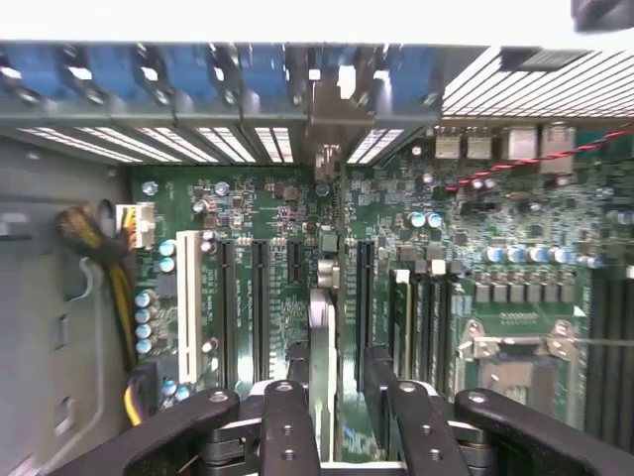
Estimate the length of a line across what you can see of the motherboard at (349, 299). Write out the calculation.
Real size ≈ 27.3 cm
Edge pixels: (137, 306), (592, 291)
Size in the image = √((592 − 137)² + (306 − 291)²) = 455 px
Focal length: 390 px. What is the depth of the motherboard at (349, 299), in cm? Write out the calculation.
Distance from the camera = focal length × real size / size in the image = 390 × 27.3 / 455 = 23.4 cm
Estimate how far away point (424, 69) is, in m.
0.106
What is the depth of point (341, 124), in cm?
12.2
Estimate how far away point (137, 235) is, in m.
0.205
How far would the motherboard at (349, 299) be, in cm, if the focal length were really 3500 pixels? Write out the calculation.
Distance from the camera = focal length × real size / size in the image = 3500 × 27.3 / 455 = 210.0 cm
